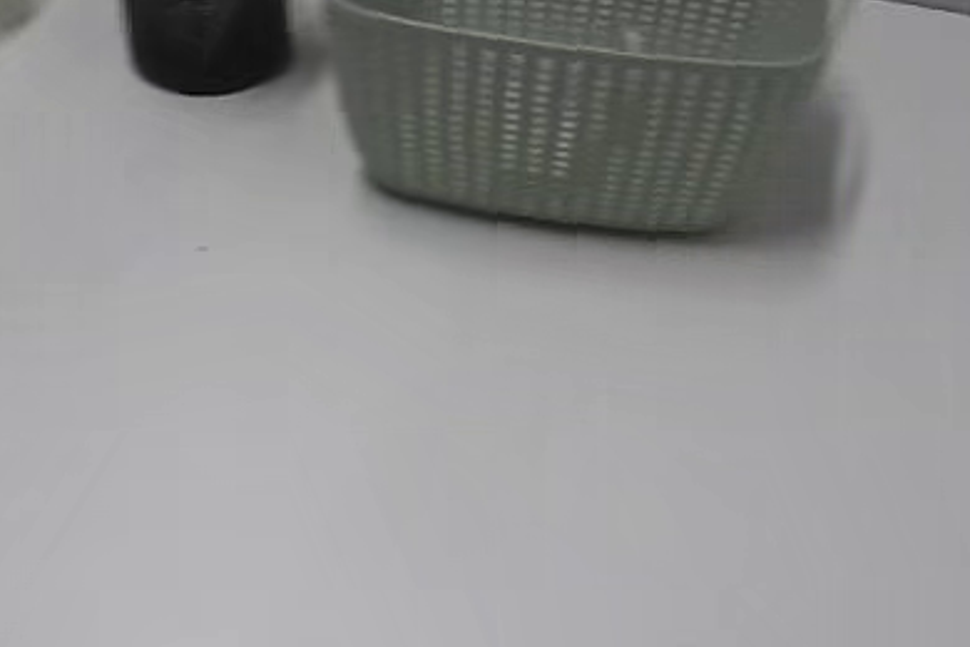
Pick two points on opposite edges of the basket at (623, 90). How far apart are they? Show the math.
Real size ≈ 18.4 cm
Edge pixels: (341, 92), (809, 92)
Size in the image = 809 − 341 = 468 px
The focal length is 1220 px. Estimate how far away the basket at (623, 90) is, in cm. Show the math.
Distance from the camera = focal length × real size ÷ size in the image = 1220 × 18.4 ÷ 468 = 48.0 cm
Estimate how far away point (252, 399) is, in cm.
45.6
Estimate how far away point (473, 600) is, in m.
0.403
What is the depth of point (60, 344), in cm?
46.9
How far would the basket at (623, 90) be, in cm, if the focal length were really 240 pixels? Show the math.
Distance from the camera = focal length × real size ÷ size in the image = 240 × 18.4 ÷ 468 = 9.4 cm
